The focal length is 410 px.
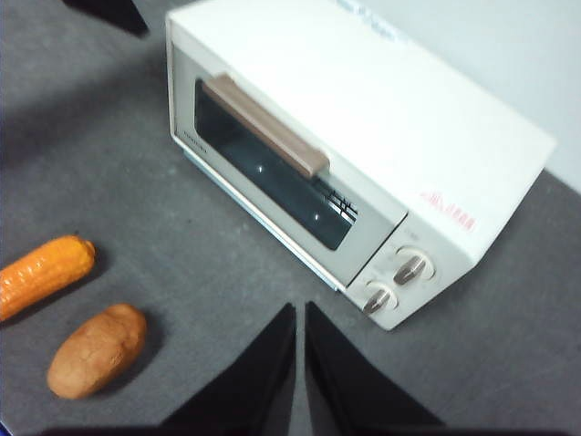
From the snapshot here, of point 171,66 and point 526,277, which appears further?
point 526,277

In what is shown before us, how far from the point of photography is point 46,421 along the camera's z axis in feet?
1.21

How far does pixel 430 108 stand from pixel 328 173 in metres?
0.12

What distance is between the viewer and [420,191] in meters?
0.34

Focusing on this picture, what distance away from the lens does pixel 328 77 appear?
390mm

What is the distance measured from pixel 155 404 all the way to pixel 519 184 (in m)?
0.39

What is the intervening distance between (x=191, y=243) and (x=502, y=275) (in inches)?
16.57

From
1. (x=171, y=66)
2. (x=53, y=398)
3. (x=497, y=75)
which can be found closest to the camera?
(x=53, y=398)

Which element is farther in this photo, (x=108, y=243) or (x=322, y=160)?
(x=108, y=243)

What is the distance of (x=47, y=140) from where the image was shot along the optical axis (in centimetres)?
52.8

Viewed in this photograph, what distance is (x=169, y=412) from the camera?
395mm

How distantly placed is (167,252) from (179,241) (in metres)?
0.02

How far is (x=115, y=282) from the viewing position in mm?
450

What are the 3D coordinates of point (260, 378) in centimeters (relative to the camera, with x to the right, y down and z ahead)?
(-0.6, 3.1, 7.9)

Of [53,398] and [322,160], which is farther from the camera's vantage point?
[53,398]

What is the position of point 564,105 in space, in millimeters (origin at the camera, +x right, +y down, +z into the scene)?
(424, -175, 631)

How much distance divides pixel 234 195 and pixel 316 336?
435mm

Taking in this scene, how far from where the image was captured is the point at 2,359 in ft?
1.27

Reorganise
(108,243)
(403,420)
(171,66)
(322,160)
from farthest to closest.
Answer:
(108,243) → (171,66) → (322,160) → (403,420)

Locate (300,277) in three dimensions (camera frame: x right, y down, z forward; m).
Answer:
(0.012, 0.073, 0.500)

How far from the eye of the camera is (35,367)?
391mm

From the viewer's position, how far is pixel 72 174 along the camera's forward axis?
20.10 inches

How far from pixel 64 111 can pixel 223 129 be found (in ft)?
0.83
